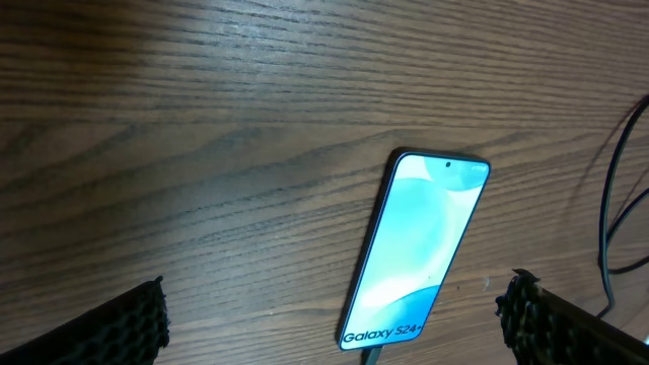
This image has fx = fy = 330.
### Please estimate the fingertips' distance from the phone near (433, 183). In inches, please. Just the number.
5.2

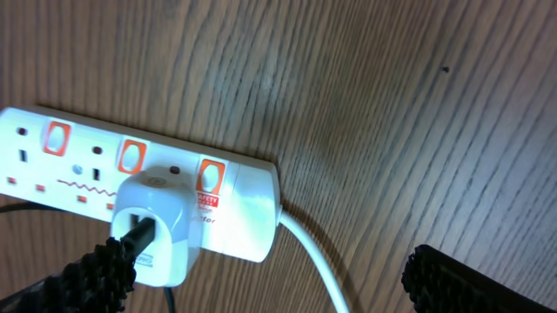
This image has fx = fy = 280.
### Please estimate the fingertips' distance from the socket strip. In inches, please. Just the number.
6.7

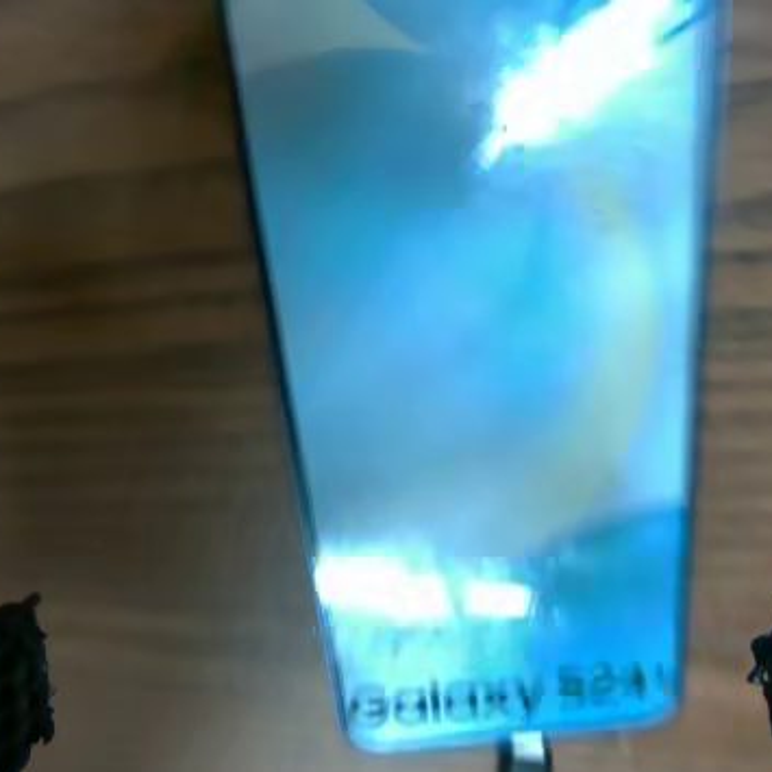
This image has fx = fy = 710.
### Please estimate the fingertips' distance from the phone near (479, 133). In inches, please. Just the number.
3.0

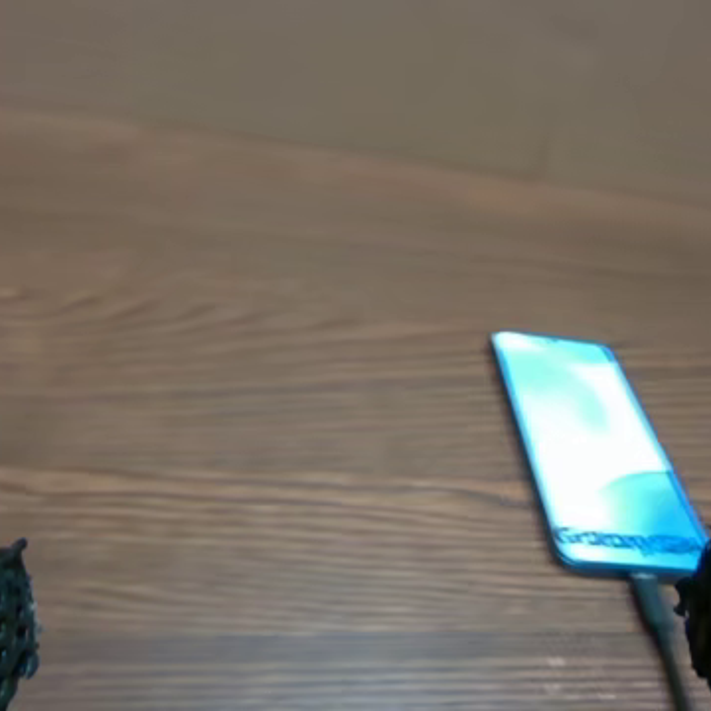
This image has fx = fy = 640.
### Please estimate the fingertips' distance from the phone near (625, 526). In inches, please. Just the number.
9.0

